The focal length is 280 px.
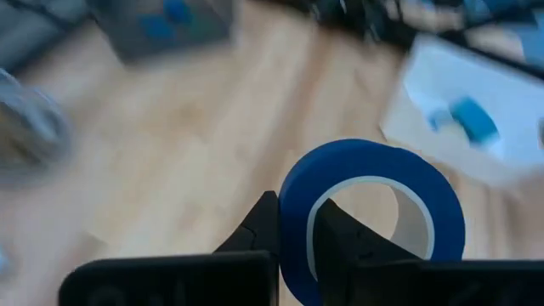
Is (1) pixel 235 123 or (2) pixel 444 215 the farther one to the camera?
(1) pixel 235 123

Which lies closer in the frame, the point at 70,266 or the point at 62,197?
the point at 70,266

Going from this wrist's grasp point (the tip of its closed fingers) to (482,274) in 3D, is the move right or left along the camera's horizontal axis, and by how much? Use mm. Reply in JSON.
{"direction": "right", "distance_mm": 17}

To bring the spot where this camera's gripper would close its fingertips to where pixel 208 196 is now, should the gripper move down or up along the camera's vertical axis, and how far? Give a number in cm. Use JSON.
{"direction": "down", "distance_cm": 2.6}

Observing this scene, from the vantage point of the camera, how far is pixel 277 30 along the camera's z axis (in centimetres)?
47.5

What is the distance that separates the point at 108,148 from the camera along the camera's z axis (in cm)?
31.8

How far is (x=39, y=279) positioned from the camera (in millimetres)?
243

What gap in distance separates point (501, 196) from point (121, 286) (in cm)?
46.2

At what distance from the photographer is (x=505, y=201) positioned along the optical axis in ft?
1.179

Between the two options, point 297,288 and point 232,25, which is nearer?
point 297,288

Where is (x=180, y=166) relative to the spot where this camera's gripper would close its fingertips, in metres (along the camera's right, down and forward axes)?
(-0.118, -0.007, 0.210)

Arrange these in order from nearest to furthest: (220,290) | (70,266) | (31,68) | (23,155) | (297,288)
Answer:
(220,290) → (297,288) → (70,266) → (23,155) → (31,68)

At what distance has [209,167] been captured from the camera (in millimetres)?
324

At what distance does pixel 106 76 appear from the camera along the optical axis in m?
0.371

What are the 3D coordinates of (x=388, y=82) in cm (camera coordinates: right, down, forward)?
(18.7, -12.0, 44.7)

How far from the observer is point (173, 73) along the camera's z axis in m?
0.391

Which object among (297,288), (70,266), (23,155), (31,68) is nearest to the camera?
(297,288)

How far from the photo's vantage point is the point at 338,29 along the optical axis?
1.643 feet

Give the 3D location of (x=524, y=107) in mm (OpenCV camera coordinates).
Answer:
(346, -67, 377)

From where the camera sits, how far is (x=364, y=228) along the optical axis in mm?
74

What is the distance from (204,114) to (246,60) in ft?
0.401

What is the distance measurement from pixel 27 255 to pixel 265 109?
0.972 ft

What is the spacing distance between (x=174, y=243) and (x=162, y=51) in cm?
27.0

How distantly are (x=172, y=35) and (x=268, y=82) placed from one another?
0.485 feet

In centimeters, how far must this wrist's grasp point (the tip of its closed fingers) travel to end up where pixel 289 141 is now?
25.3

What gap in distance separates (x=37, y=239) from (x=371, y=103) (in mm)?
434

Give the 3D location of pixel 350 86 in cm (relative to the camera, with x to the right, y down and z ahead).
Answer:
(12.0, -10.9, 42.9)
